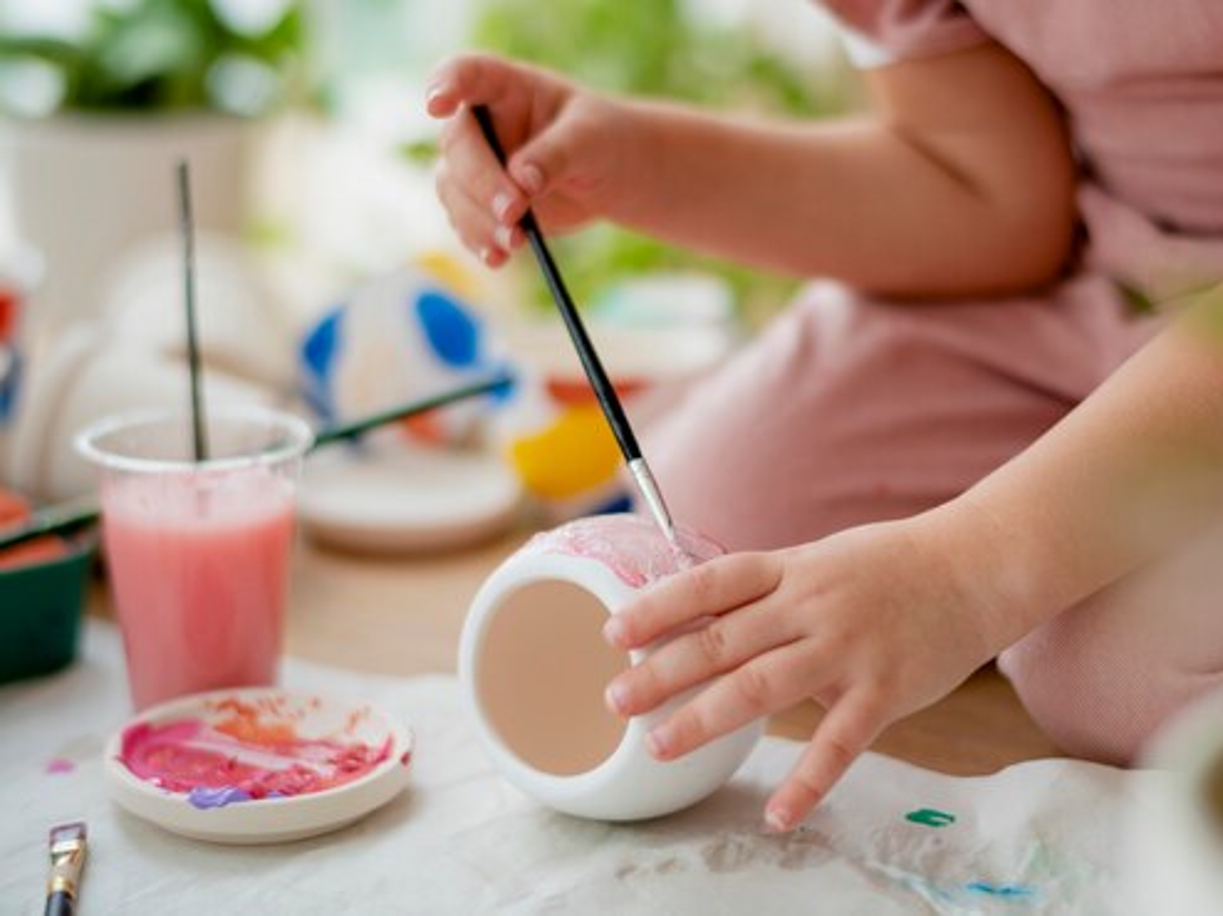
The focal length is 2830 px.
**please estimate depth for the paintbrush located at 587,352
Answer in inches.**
roughly 38.7 in

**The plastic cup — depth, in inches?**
roughly 41.2 in

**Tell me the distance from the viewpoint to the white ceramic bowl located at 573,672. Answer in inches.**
roughly 38.5 in

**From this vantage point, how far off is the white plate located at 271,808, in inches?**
roughly 37.0 in

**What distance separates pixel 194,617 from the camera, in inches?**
roughly 41.4 in

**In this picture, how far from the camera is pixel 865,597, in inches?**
roughly 35.5 in

